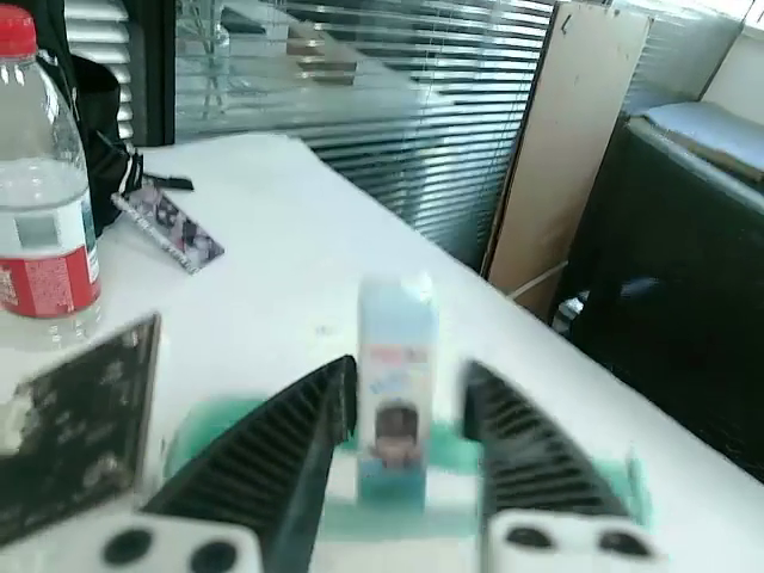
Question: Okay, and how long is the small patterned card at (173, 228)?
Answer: 8.5 cm

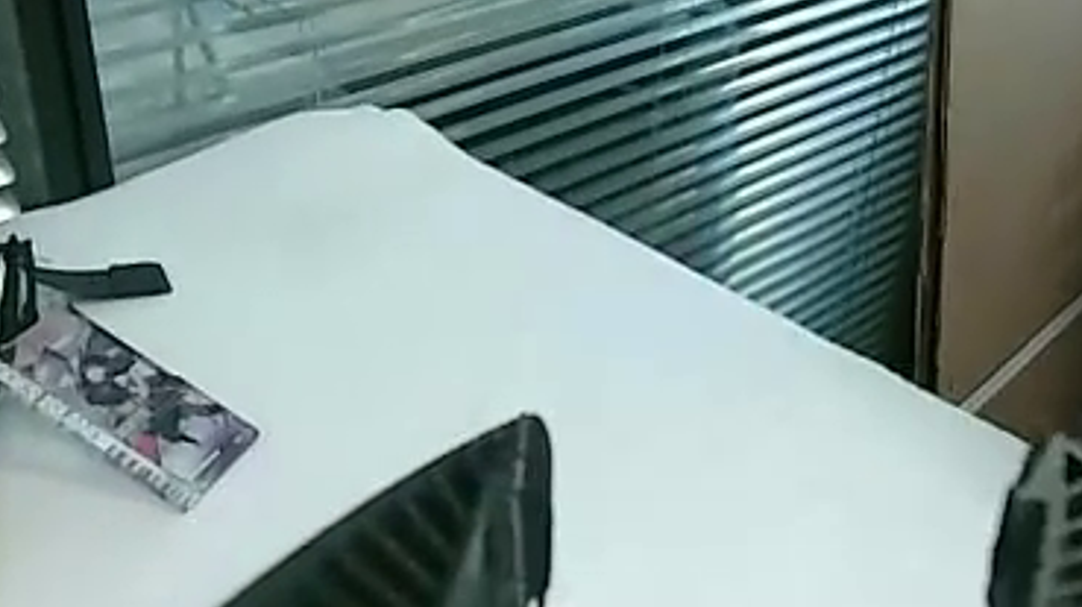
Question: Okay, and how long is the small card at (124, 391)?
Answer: 9.0 cm

